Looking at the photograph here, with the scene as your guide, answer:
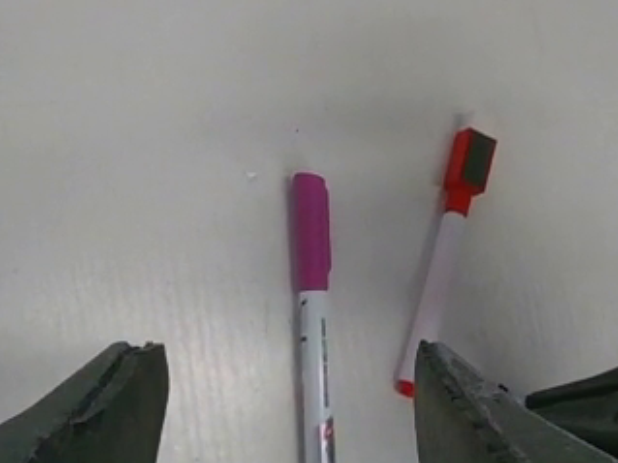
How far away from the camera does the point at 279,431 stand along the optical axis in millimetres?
292

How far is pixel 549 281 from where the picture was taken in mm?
344

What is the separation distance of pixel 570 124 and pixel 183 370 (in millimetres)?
195

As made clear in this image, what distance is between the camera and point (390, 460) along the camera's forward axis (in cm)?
30.6

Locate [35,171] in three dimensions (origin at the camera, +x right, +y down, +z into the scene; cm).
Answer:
(-8.9, -2.0, 27.3)

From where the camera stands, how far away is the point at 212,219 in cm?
29.3

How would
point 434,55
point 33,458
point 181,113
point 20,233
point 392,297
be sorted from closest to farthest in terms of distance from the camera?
1. point 33,458
2. point 20,233
3. point 181,113
4. point 392,297
5. point 434,55

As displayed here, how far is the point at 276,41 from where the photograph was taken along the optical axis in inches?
12.31

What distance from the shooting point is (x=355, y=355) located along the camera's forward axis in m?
0.307

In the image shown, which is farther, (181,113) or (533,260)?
(533,260)

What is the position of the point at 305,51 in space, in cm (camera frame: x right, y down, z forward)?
(-0.2, -6.7, 31.7)

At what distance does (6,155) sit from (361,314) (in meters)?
0.135

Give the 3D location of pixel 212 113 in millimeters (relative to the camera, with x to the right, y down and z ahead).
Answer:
(-35, -42, 299)

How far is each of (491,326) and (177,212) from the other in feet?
0.431

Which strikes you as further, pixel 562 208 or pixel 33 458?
pixel 562 208

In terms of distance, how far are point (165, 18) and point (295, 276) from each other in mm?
102

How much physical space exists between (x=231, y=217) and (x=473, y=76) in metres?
0.121

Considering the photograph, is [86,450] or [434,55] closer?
[86,450]

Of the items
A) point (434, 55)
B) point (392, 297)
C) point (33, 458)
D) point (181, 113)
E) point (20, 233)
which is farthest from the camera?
point (434, 55)

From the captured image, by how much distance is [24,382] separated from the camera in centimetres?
26.3

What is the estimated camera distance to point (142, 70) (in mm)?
292

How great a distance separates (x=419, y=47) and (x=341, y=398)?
14.1 cm

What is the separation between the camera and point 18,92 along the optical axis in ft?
0.902
